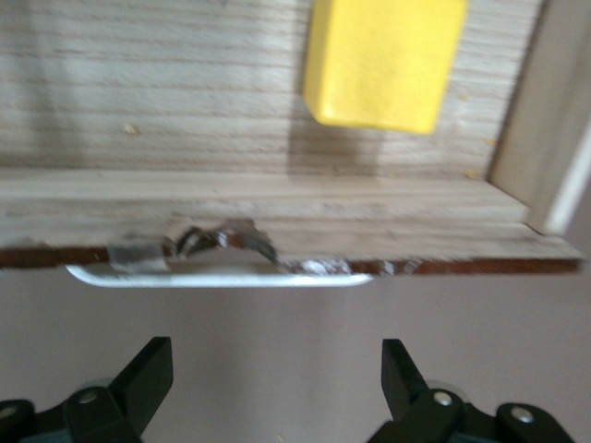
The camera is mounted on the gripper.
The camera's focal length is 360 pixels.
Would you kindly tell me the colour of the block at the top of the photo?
Yellow

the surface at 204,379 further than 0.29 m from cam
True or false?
true

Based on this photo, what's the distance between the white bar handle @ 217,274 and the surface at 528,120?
roughly 0.187 m

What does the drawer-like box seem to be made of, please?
Wood

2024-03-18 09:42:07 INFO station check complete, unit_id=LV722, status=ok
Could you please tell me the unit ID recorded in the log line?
LV722

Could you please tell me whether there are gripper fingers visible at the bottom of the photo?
Yes, two of them.

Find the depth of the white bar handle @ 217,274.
roughly 0.178 m

